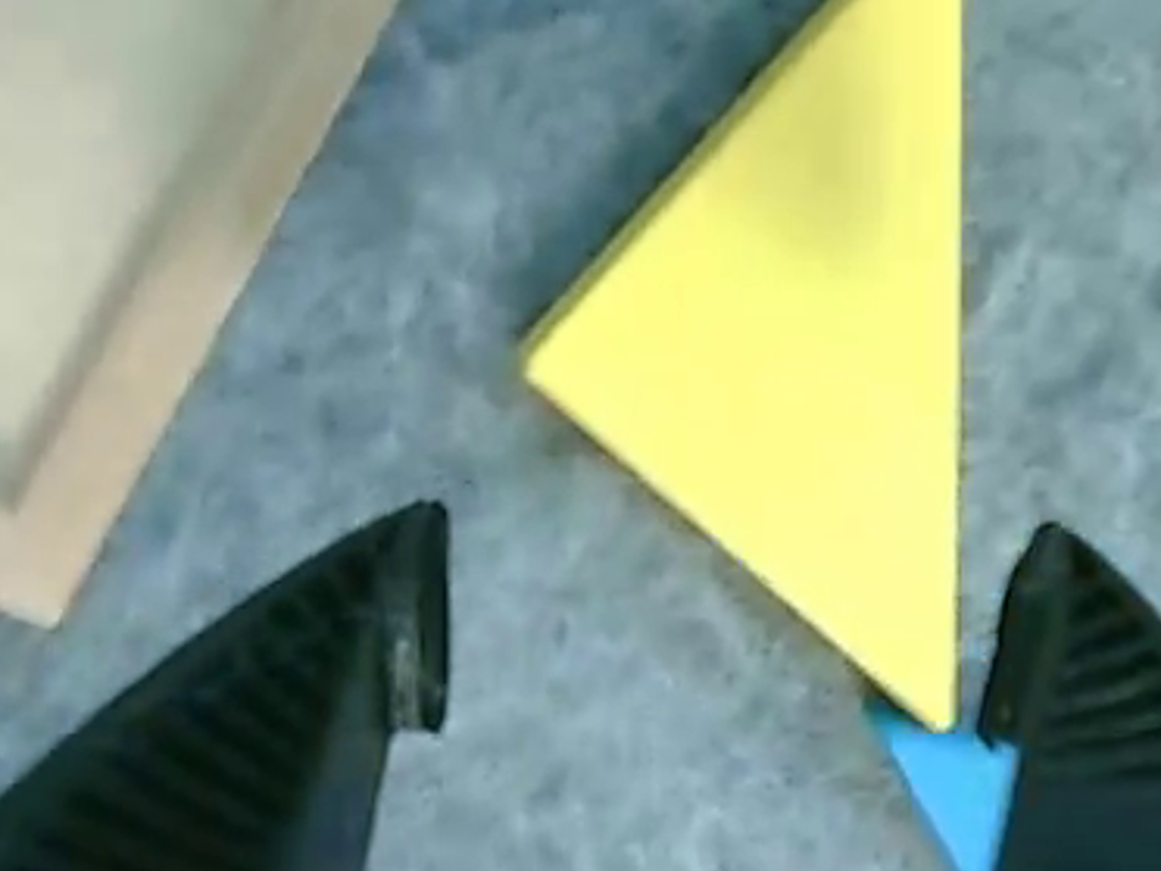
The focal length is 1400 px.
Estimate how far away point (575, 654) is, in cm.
16.7
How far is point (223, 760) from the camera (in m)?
0.091
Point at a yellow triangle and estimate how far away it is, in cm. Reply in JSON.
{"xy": [756, 348], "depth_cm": 15.5}
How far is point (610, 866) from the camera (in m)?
0.172
